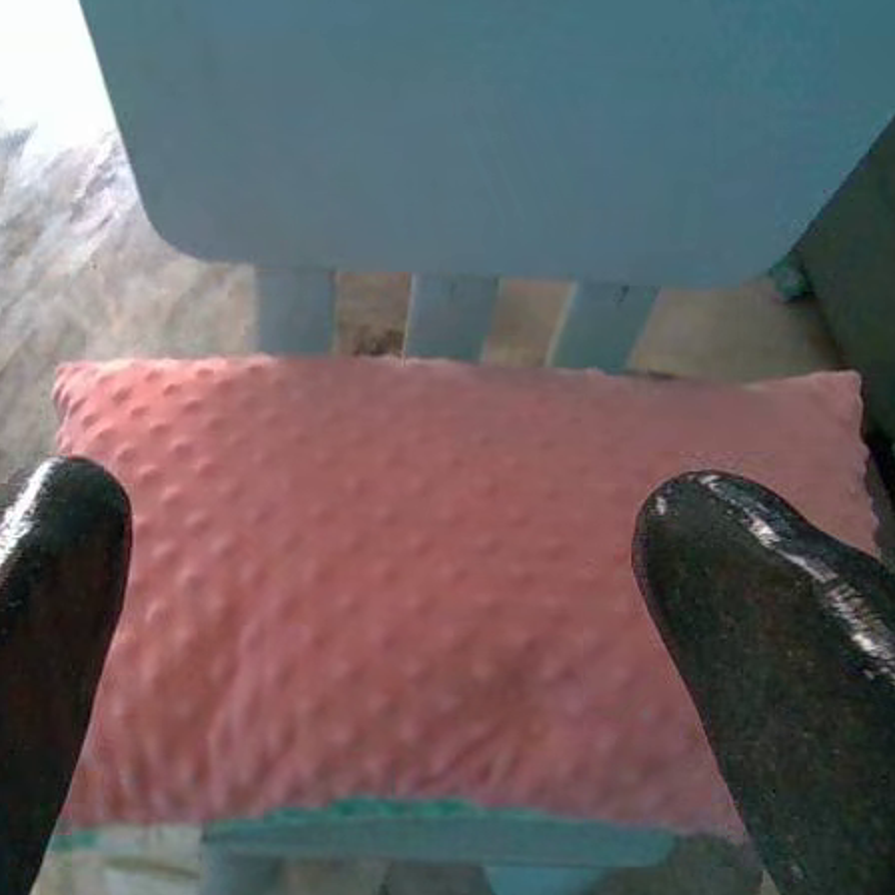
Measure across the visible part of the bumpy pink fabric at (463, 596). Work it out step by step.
True span ≈ 20.1 cm
Edge pixels: (461, 798), (466, 367)
Span in the image = sqrt((466 - 461)^2 + (798 - 367)^2) = 431 px
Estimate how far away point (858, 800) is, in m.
0.067
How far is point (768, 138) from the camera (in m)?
0.347
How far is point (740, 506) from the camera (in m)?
0.088
